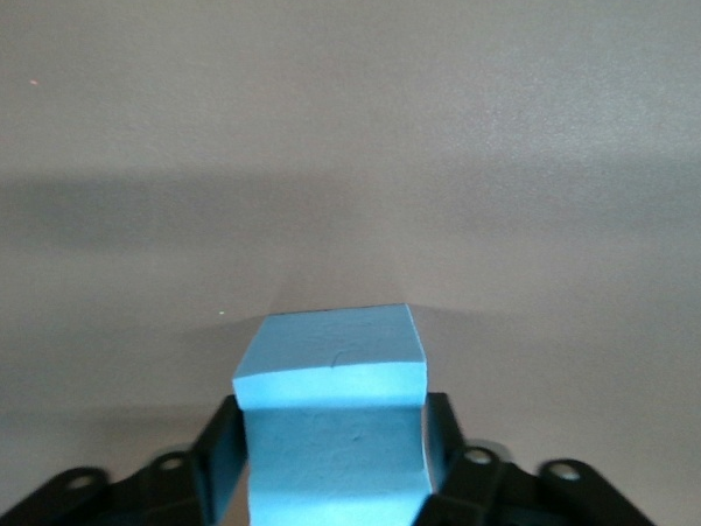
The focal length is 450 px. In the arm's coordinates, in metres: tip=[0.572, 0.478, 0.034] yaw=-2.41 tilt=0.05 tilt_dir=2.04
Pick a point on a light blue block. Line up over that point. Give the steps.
Light blue block: pixel (331, 433)
Going straight down, the gripper lands at: (337, 412)
Error right in the picture ≈ 0.000 m
Error up in the picture ≈ 0.004 m
Picture right, in the arm's axes = (cos(yaw), sin(yaw)) = (cos(-2.41), sin(-2.41)) = (-0.744, -0.668)
Picture up, in the arm's axes = (-sin(yaw), cos(yaw)) = (0.668, -0.744)
Move = error right × picture right + error up × picture up = 0.000 × (-0.744, -0.668) + 0.004 × (0.668, -0.744) = (0.003, -0.003) m
Goal = tip + move = (0.572, 0.478) + (0.003, -0.003) = (0.575, 0.475) m
Distance to move = √(0.003² + (-0.003)²) = 0.004 m
Lined up before the move (within 0.02 m)? 0.004 < 0.02, so yes
